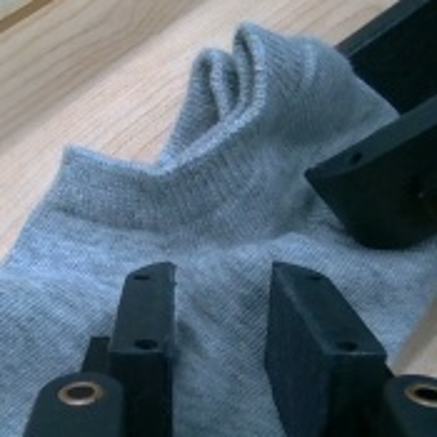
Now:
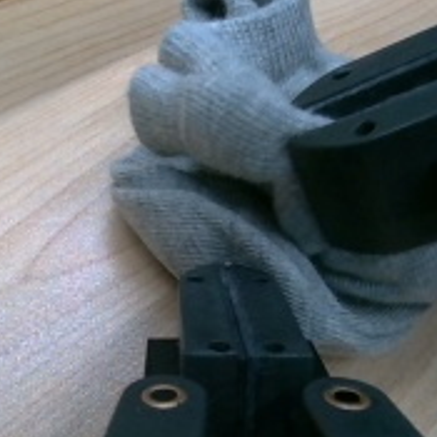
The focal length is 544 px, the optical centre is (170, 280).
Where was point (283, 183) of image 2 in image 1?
moved
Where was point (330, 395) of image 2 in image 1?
on the gripper
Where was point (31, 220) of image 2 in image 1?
out of view
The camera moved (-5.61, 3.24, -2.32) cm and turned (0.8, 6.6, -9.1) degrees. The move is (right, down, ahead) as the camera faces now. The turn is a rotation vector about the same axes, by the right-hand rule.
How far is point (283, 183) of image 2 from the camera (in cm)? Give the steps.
Same point in image 1: it moved, so can't triangulate
Depth ~ 9.1 cm
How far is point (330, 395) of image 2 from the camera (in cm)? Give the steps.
Same point in image 1: it moves with the camera, so can't triangulate
Depth ~ 5.8 cm
